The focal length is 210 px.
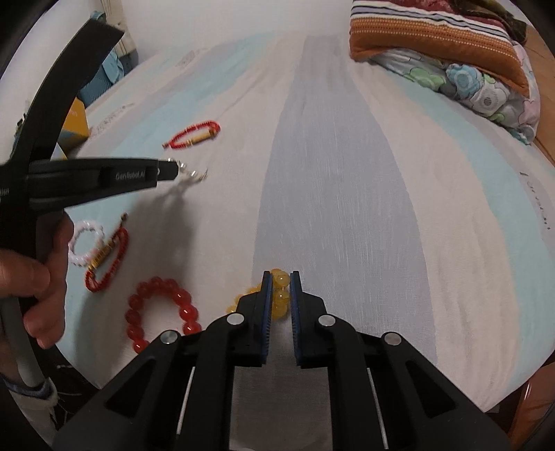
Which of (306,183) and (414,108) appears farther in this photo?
(414,108)

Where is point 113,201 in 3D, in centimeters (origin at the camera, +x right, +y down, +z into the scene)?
(-21.5, -3.1, 20.5)

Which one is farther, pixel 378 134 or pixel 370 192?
pixel 378 134

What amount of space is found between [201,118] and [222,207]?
21.1 centimetres

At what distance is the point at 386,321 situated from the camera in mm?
131

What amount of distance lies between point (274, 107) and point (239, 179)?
179 mm

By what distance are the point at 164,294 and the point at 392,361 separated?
0.163m

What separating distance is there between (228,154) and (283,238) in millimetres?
128

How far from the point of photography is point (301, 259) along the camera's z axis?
0.533ft

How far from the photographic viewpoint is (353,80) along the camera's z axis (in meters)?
0.421

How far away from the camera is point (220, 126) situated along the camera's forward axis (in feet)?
0.904

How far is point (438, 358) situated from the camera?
10.7cm

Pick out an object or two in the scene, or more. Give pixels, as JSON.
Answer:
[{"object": "yellow bead bracelet", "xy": [280, 295]}]

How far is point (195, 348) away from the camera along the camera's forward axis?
6.1cm

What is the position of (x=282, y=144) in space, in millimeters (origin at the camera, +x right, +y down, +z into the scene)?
(-2, -98, 241)

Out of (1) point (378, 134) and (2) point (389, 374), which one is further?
(1) point (378, 134)

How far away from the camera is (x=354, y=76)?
44.7cm

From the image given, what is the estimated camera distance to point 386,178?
0.676 ft
